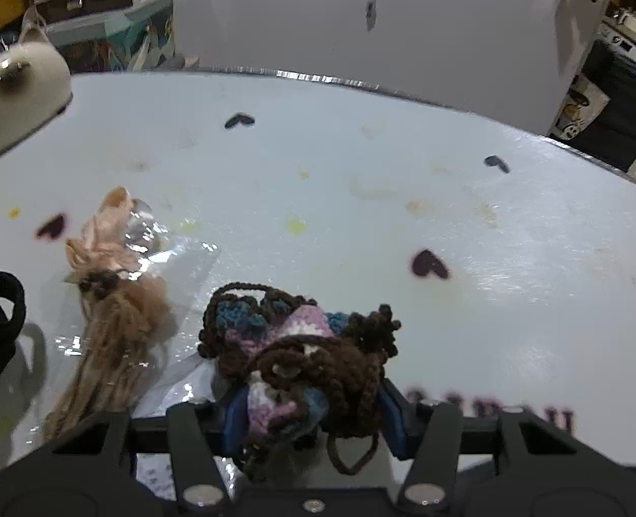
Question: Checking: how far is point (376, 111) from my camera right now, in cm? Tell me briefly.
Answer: Seen from the camera, point (376, 111) lies at a depth of 38.6 centimetres.

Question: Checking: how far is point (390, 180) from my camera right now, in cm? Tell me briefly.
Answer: Seen from the camera, point (390, 180) lies at a depth of 31.2 centimetres.

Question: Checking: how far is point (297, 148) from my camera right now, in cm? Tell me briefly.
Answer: Seen from the camera, point (297, 148) lies at a depth of 33.0 centimetres.

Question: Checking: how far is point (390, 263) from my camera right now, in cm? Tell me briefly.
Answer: Seen from the camera, point (390, 263) lies at a depth of 25.5 centimetres.

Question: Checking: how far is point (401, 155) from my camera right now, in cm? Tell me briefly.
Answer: Seen from the camera, point (401, 155) lies at a depth of 33.7 centimetres.

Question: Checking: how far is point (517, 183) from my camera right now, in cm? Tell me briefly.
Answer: Seen from the camera, point (517, 183) lies at a depth of 33.4 centimetres.

